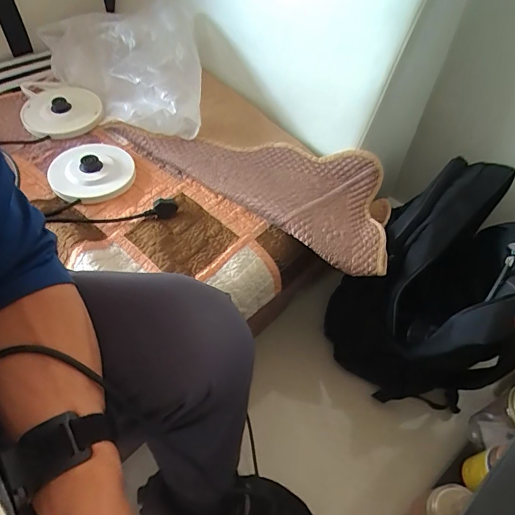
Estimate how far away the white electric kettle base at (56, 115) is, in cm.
74.3
